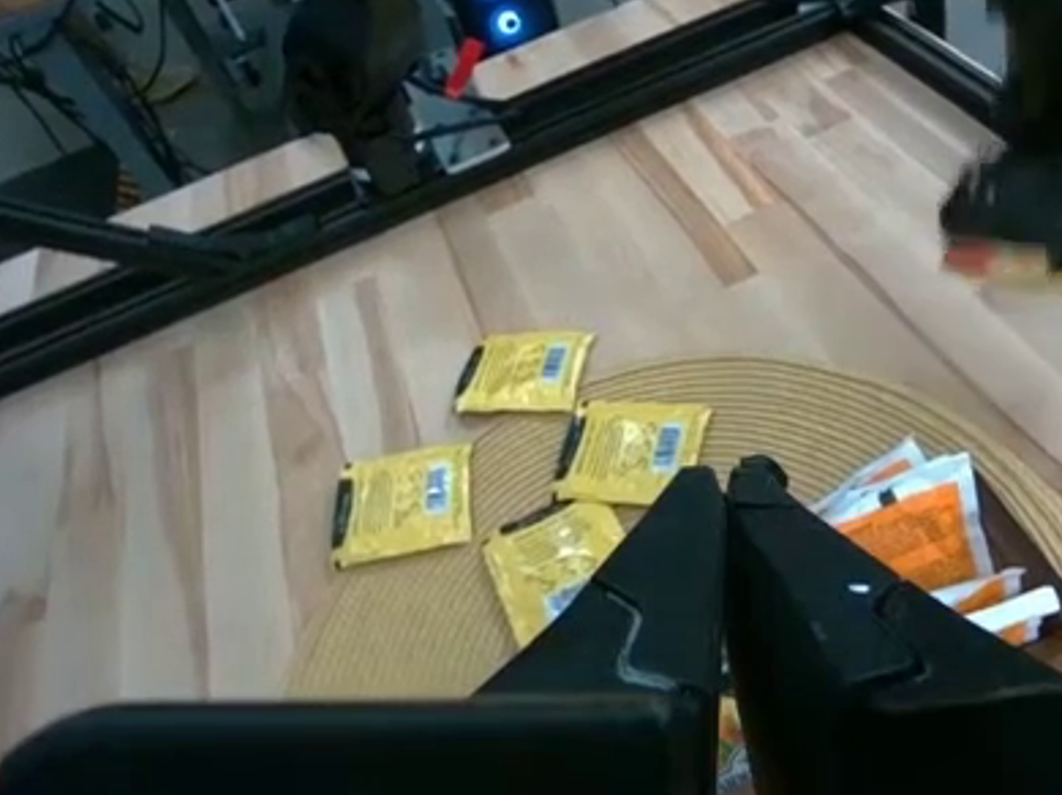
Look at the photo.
In the real world, how wide is the yellow paper tea sachet near (401, 510) in m? -> 0.073 m
Need depth of the yellow paper tea sachet near (401, 510) from the camera. Use m. -> 0.463 m
